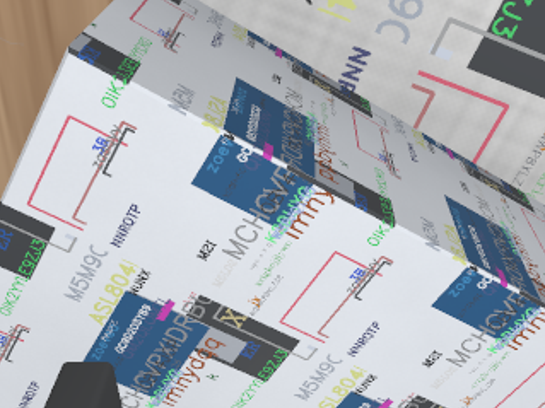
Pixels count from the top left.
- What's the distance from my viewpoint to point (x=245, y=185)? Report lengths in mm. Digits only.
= 148
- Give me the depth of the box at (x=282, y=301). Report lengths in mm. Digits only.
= 166
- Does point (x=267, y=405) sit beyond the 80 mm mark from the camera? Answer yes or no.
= yes
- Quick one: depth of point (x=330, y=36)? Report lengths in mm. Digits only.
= 206
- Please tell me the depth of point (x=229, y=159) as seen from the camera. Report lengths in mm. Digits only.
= 145
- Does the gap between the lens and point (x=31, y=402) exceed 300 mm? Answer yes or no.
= no
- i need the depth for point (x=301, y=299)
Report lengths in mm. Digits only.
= 165
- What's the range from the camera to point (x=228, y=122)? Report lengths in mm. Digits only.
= 146
